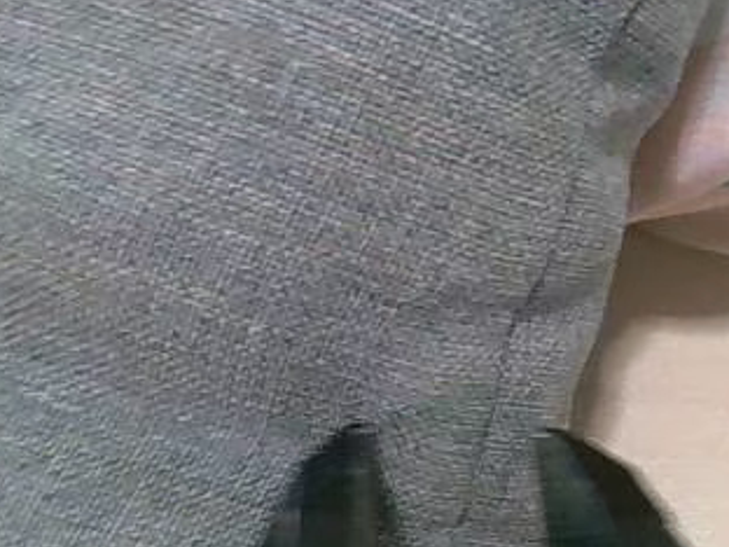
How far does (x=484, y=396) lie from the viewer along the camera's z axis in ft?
0.373

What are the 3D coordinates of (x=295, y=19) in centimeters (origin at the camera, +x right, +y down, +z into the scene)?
(-0.8, -2.7, 10.6)

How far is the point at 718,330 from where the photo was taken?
0.198 metres

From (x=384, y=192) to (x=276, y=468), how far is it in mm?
33

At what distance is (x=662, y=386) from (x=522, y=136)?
0.333ft

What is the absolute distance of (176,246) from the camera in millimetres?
104

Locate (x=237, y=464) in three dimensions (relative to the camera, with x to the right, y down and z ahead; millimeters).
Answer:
(-14, 21, 106)

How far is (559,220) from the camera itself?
0.116m

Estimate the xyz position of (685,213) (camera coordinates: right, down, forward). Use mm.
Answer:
(60, -11, 179)

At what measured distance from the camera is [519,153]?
112 millimetres

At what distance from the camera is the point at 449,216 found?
10.9cm

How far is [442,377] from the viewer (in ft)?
0.364

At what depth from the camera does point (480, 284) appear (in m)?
0.112

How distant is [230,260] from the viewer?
0.104 meters

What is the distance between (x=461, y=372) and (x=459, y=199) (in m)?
0.020

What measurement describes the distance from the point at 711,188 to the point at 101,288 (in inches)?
3.88

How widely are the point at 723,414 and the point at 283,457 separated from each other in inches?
4.43
